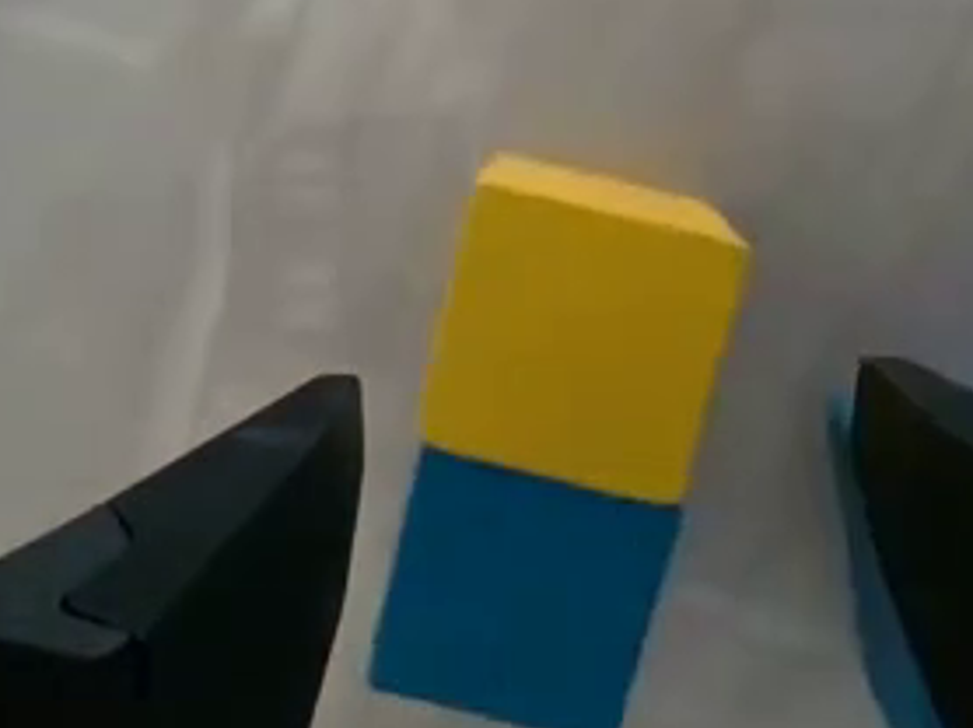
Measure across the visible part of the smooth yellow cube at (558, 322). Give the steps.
True span ~ 2.7 cm
Edges: (449, 294), (717, 364)
Span in the image = sqrt((717 - 449)**2 + (364 - 294)**2) = 277 px
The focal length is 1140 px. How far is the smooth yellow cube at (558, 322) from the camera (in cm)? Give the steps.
Depth = focal length * true span / span in the image = 1140 * 2.7 / 277 = 11.1 cm
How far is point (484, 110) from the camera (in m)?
0.142
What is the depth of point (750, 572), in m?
0.149
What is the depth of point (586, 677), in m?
0.121
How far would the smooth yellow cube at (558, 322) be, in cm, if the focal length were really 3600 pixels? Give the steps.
Depth = focal length * true span / span in the image = 3600 * 2.7 / 277 = 35.1 cm
